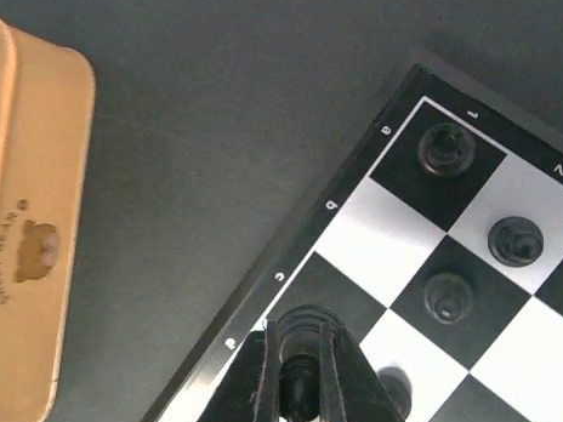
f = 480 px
Estimate the distance from the camera to the surface at (525, 69). (in cm) Digits only.

16.0

Tell me how far into the scene the surface at (177, 400) sits, measured from the camera. (in cm) Digits only.

18.5

For the surface at (100, 18) and the surface at (467, 104), which is farther from the camera?

surface at (100, 18)

depth of the surface at (477, 256)
(in cm) Digits only.

15.1

Given the surface at (342, 163) and the surface at (11, 399), return the one farther from the camera.

surface at (11, 399)

In the actual world, the surface at (525, 69) is how far from the surface at (11, 399)? (in cm) Digits only.

23.6

Give me the direct distance from the surface at (342, 163) to the surface at (467, 104). (in cm) Digits only.

4.5

